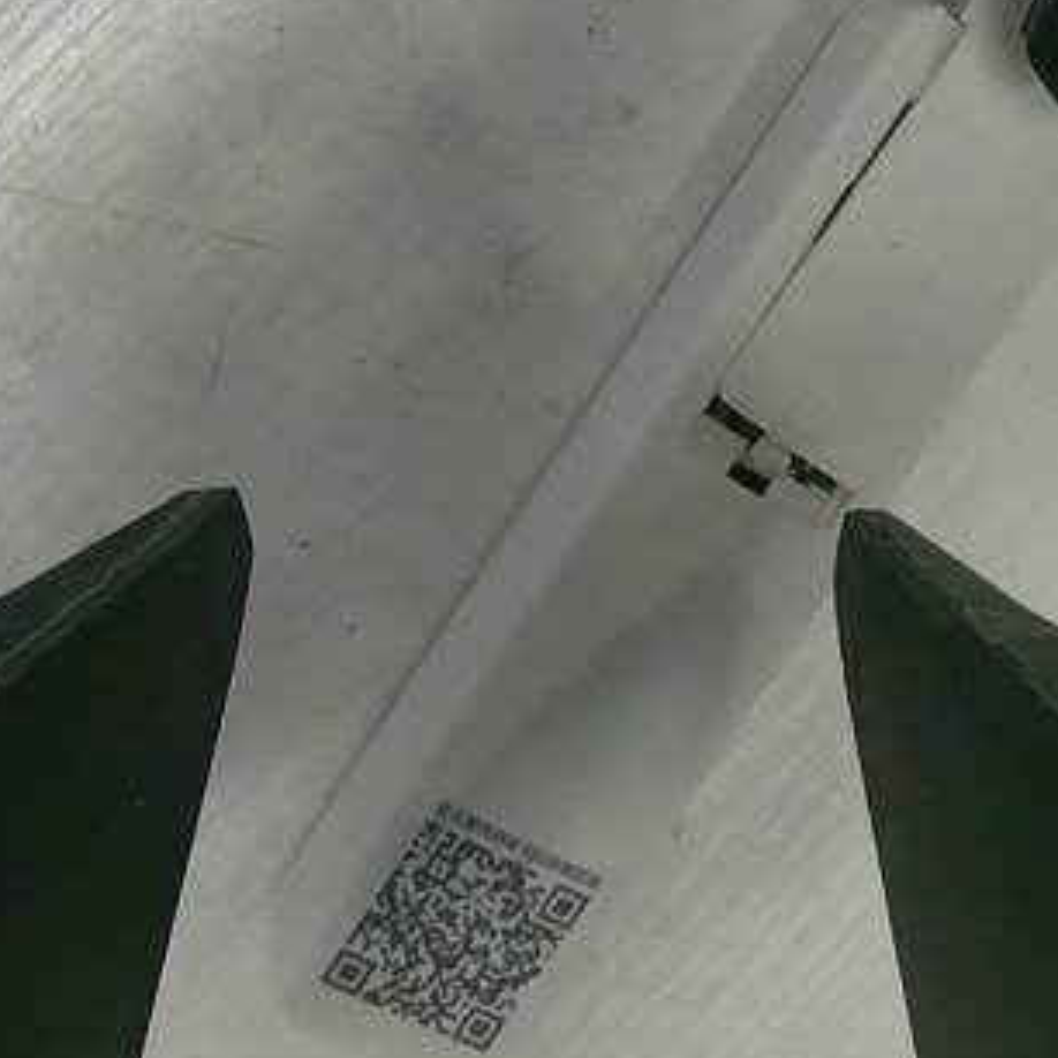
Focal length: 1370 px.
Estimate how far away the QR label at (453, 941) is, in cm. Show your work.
Physical size ≈ 2.7 cm
Edges: (403, 1018), (520, 842)
Size in pixels = √((520 - 403)² + (1018 - 842)²) = 211 px
Depth = focal length · physical size / size in pixels = 1370 · 2.7 / 211 = 17.5 cm
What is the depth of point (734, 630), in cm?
16.6
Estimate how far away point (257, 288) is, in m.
0.164
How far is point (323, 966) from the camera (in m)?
0.162
